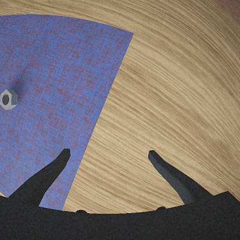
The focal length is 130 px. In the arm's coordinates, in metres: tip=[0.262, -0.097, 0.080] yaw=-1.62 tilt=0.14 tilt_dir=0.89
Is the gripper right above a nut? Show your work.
Nut: pixel (5, 99)
Where the gripper would land: (112, 138)
Gap right in the picture ≈ -0.200 m
Gap up in the picture ≈ 0.060 m
Picture right, in the arm's axes = (cos(yaw), sin(yaw)) = (cos(-1.62), sin(-1.62)) = (-0.049, -0.999)
Picture up, in the arm's axes = (-sin(yaw), cos(yaw)) = (0.999, -0.049)
Move = gap right × picture right + gap up × picture up = -0.200 × (-0.049, -0.999) + 0.060 × (0.999, -0.049) = (0.070, 0.197) m
Target = tip + move = (0.262, -0.097) + (0.070, 0.197) = (0.332, 0.100) m
Length of the move = √(0.070² + 0.197²) = 0.209 m
Lined up (within 0.02 m)? 0.209 ≥ 0.02, so no
